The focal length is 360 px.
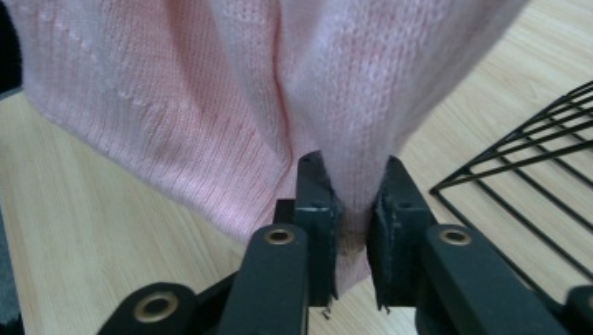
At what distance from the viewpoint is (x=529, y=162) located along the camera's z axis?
0.22m

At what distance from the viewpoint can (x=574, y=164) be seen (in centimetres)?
25.8

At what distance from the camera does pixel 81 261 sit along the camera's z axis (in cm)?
25.4

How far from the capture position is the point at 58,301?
0.786ft

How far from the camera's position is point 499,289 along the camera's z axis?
0.06m

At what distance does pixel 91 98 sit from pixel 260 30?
7.5 centimetres

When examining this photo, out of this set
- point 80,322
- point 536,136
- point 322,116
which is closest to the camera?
point 322,116

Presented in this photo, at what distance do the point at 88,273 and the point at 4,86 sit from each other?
126.3cm

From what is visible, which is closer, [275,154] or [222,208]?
[275,154]

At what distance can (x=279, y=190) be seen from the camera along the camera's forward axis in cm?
14.3

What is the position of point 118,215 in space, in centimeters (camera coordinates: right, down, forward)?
(-13.1, 3.5, 27.3)

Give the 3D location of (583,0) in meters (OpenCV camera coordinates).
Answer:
(0.319, -0.185, 0.373)

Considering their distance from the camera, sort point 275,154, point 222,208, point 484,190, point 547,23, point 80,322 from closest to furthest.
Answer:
1. point 275,154
2. point 222,208
3. point 80,322
4. point 484,190
5. point 547,23

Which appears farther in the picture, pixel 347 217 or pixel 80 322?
pixel 80 322

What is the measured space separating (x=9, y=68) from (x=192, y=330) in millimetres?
1440

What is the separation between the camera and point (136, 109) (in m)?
0.12

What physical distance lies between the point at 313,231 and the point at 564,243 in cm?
22.8

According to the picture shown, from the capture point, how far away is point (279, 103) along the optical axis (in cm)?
10.7

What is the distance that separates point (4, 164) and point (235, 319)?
354 mm

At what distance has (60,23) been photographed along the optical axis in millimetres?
108

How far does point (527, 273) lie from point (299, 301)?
22.2 centimetres

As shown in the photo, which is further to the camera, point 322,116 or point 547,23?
point 547,23

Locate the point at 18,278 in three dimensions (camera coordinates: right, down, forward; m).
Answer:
(-0.186, 0.074, 0.253)
